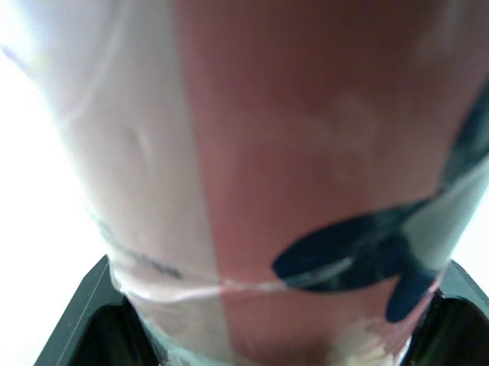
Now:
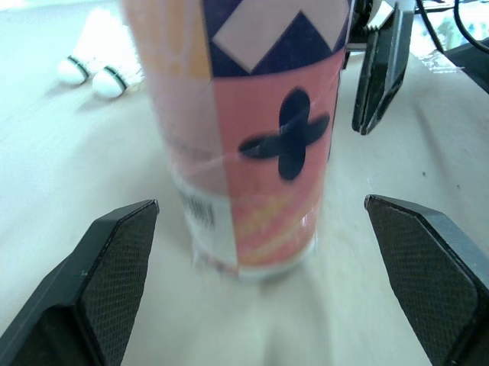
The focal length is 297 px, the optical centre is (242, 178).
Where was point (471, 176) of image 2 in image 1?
out of view
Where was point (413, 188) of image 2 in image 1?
out of view
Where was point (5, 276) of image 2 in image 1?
out of view
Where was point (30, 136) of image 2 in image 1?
out of view
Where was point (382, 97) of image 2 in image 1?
moved
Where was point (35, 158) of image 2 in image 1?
out of view
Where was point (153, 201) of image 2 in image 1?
moved
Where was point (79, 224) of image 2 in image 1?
out of view
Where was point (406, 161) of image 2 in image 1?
out of view
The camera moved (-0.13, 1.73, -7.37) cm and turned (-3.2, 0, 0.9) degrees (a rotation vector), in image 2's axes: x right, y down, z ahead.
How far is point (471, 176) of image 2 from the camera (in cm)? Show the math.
Match in image 1: out of view, so can't triangulate
Depth ≈ 15.9 cm
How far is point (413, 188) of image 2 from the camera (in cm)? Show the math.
Match in image 1: out of view, so can't triangulate
Depth ≈ 15.6 cm
